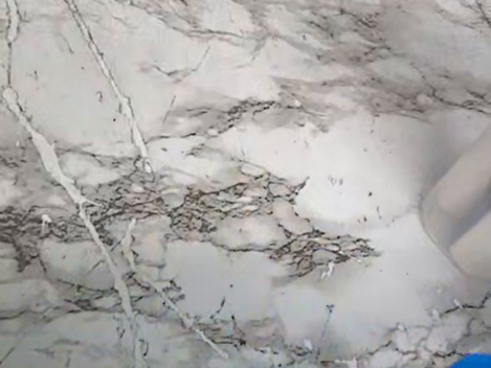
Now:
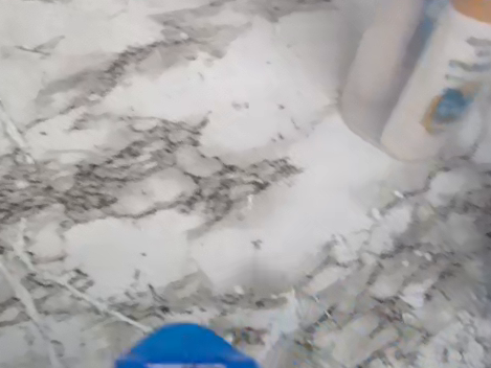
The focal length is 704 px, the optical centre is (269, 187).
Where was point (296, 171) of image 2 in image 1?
[373, 255]
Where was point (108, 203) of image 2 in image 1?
[209, 230]
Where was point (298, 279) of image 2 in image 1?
[361, 352]
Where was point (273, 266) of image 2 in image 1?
[341, 333]
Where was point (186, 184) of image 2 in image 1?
[278, 235]
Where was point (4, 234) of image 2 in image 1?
[115, 228]
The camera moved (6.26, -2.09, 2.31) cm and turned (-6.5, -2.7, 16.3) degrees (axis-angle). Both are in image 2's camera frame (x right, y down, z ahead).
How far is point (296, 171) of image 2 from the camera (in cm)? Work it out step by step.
Match in image 1: (373, 255)
Lens distortion: small
Corrected for the turn = (373, 255) rotated by (6.5, 2.7, -16.3) degrees = (410, 139)
Shift in x = 410 - 296 = 114 px
Pixels from centre = 410 - 269 = 141 px
Depth = (focal length * move right - pixels from centre * move ahead) / shift = (704 * 6.26 - 141 * 2.31) / 114 = (4407.04 - 325.71) / 114 = 4081.33 / 114 = 35.8 cm
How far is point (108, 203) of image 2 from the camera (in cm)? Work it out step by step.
Match in image 1: (209, 230)
Lens distortion: small
Corrected for the turn = (209, 230) rotated by (6.5, 2.7, -16.3) degrees = (245, 161)
Shift in x = 245 - 108 = 137 px
Pixels from centre = 245 - 269 = -24 px
Depth = (focal length * move right - pixels from centre * move ahead) / shift = (704 * 6.26 - (-24) * 2.31) / 137 = (4407.04 - (-55.44)) / 137 = 4462.48 / 137 = 32.6 cm
